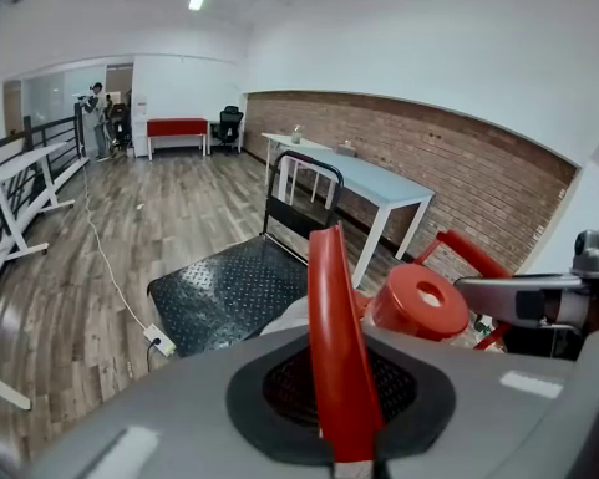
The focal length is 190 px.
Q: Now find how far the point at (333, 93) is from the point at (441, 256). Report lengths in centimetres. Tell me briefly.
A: Just about 214 cm.
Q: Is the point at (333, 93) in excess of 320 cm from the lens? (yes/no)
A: No
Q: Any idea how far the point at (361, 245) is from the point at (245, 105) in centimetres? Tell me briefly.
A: ~425 cm
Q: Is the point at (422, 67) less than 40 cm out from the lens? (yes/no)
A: No
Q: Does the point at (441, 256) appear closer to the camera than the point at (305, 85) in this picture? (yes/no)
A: Yes
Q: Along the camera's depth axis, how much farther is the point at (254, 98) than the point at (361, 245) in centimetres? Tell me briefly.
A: Something like 163 cm.
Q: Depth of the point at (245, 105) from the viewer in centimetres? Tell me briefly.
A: Roughly 379 cm from the viewpoint.
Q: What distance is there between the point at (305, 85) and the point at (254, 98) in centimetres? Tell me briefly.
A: Best guess: 199 cm.
